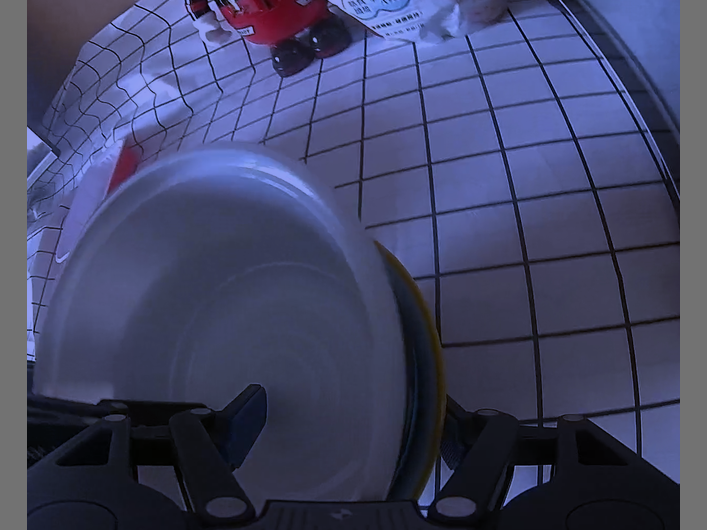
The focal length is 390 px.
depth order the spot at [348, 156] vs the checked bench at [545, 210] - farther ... spot at [348, 156]
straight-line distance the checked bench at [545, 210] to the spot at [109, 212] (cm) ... 20.6
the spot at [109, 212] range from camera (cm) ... 11.9
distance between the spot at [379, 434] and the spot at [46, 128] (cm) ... 69.4
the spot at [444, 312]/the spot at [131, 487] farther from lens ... spot at [444, 312]
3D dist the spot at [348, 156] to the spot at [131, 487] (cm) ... 25.6
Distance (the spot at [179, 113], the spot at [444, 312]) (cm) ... 42.1
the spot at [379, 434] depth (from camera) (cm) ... 6.8
